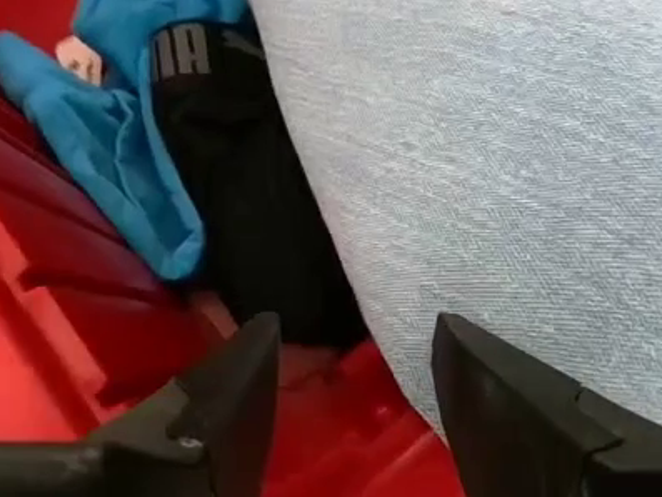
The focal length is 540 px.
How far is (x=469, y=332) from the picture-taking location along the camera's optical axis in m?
0.094

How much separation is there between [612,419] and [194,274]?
0.209 metres

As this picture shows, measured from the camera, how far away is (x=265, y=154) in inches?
10.22

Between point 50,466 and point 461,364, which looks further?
point 461,364

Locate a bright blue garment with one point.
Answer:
[129,107]

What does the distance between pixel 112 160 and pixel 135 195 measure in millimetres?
20

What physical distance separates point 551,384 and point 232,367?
44 millimetres

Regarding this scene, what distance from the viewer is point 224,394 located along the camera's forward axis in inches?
2.75

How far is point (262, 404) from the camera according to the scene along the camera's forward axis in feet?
0.281

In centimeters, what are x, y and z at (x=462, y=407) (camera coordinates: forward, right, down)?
(8.9, 2.1, 2.6)

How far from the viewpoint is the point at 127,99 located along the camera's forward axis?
0.841 ft

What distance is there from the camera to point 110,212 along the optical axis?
23.1cm

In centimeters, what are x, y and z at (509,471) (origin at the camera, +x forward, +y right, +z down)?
(7.4, 2.4, 3.0)

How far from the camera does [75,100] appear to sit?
23.7 centimetres

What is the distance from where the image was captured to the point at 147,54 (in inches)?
10.18

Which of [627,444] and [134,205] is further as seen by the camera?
[134,205]

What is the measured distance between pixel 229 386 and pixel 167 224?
0.632 ft

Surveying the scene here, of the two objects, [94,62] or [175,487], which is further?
[94,62]
